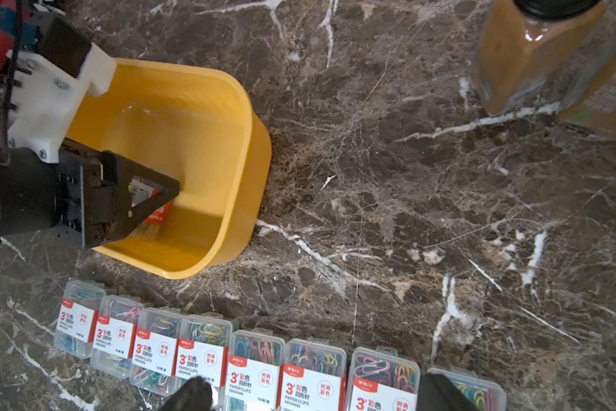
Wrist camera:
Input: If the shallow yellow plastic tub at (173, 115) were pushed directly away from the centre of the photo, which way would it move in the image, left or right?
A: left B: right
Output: A
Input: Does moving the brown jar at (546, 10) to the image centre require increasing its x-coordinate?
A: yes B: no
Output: B
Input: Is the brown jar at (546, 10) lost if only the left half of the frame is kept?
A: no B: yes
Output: B
